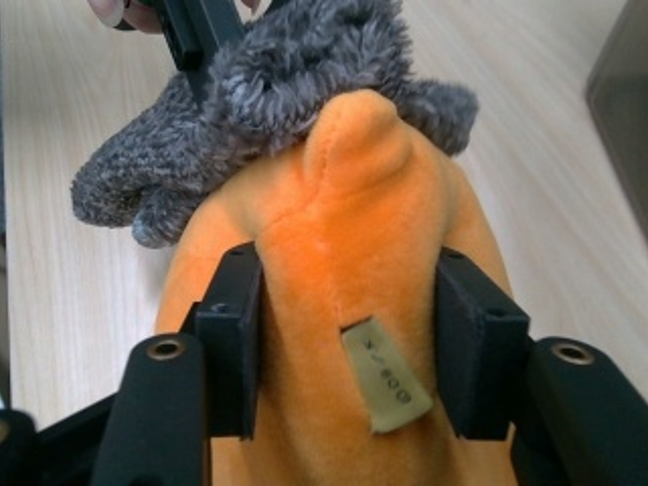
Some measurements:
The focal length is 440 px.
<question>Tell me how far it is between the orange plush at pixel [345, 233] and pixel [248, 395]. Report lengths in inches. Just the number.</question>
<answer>1.4</answer>
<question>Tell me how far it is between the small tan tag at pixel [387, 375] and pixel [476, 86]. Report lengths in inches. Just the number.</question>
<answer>10.4</answer>
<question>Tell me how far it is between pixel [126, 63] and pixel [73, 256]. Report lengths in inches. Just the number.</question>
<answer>6.1</answer>
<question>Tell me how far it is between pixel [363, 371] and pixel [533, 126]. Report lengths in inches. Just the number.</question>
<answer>9.8</answer>
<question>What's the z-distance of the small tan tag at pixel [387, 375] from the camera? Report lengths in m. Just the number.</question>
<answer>0.083</answer>
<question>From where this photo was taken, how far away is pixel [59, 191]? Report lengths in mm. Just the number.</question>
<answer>249</answer>
